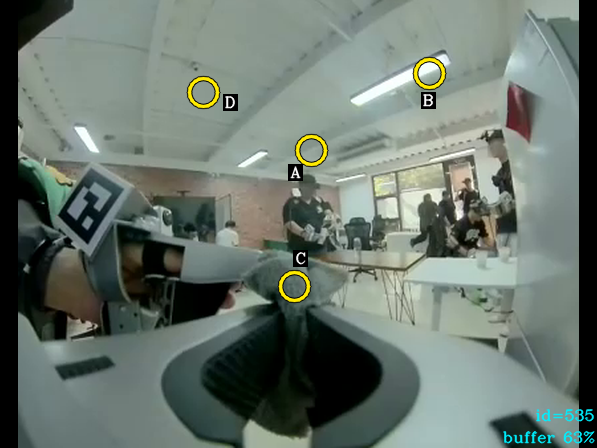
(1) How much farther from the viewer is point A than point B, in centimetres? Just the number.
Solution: 225
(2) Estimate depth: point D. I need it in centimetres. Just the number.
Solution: 223
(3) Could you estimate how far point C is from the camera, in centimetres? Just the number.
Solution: 10
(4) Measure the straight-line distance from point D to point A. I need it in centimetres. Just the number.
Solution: 258
